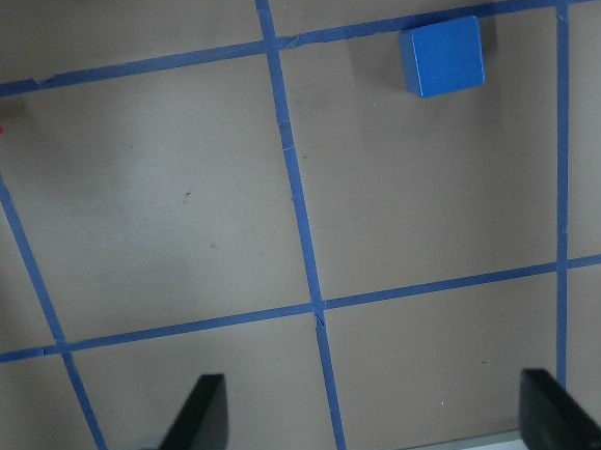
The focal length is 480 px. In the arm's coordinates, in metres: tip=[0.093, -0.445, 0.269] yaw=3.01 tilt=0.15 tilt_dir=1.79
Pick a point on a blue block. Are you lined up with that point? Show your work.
Blue block: pixel (441, 53)
Where the gripper would land: (331, 195)
Gap right in the image ≈ 0.081 m
Gap up in the image ≈ 0.116 m
Image right, in the arm's axes = (cos(yaw), sin(yaw)) = (cos(3.01), sin(3.01)) = (-0.991, 0.131)
Image up, in the arm's axes = (-sin(yaw), cos(yaw)) = (-0.131, -0.991)
Move = gap right × image right + gap up × image up = 0.081 × (-0.991, 0.131) + 0.116 × (-0.131, -0.991) = (-0.095, -0.104) m
New position = tip + move = (0.093, -0.445) + (-0.095, -0.104) = (-0.002, -0.549) m
Distance to move = √((-0.095)² + (-0.104)²) = 0.141 m
Lined up (within 0.02 m)? 0.141 ≥ 0.02, so no
